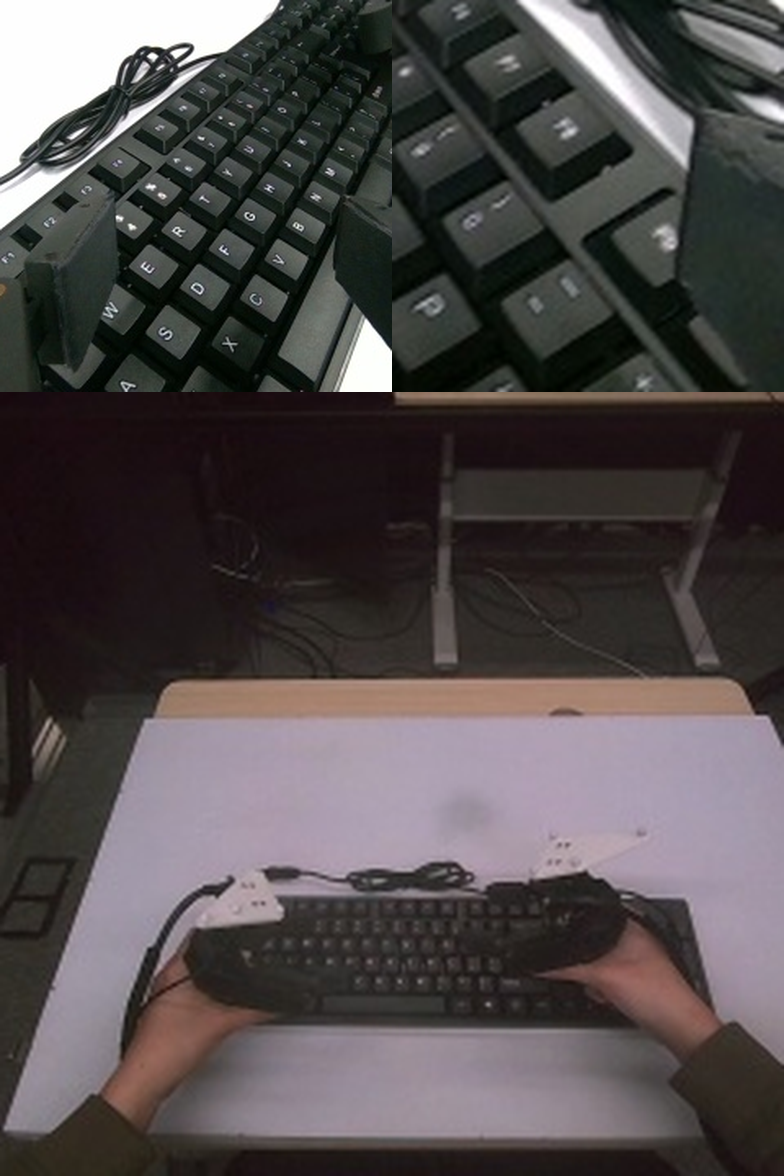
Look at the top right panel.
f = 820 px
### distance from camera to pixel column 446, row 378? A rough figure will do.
I'd estimate 134mm.

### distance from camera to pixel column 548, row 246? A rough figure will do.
I'd estimate 146mm.

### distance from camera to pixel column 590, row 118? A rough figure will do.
I'd estimate 158mm.

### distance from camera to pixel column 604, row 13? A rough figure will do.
I'd estimate 197mm.

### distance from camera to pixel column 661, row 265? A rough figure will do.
I'd estimate 142mm.

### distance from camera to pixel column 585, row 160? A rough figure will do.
I'd estimate 155mm.

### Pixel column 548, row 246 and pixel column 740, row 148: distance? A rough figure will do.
It comes to 58mm.

